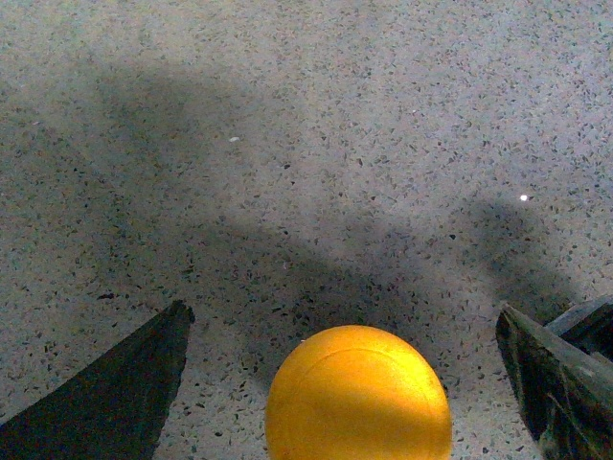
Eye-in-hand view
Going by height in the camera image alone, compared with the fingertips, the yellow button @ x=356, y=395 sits lower.
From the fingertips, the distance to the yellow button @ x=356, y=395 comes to 26 millimetres.
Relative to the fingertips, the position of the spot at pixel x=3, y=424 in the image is lower.
